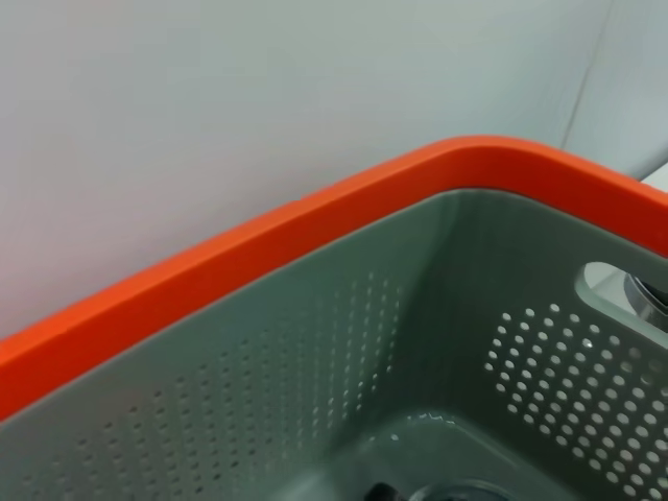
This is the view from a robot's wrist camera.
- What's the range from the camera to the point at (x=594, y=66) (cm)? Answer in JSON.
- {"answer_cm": 42.0}
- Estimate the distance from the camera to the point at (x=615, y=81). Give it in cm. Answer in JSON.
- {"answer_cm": 45.6}
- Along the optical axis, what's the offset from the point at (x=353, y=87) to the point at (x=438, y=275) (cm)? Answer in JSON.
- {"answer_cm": 5.3}
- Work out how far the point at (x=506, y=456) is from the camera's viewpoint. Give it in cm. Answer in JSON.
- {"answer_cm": 36.9}
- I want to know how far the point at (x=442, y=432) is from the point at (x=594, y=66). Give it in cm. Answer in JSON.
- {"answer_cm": 25.6}
